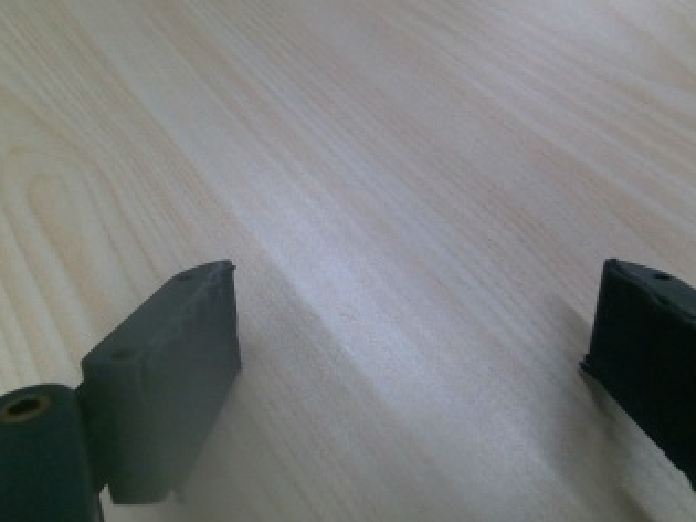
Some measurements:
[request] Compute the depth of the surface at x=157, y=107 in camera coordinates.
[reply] 0.146 metres
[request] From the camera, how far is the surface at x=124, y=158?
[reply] 0.137 metres
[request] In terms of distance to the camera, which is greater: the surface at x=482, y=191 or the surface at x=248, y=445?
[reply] the surface at x=482, y=191
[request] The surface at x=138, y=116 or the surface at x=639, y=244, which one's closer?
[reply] the surface at x=639, y=244
